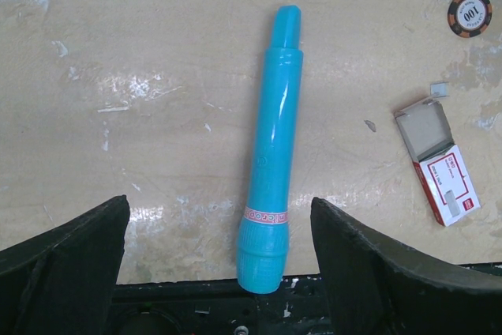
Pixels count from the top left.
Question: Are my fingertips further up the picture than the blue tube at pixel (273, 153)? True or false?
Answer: False

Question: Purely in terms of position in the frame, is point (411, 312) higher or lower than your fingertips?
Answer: Lower

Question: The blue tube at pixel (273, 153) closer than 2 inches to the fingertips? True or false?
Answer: False

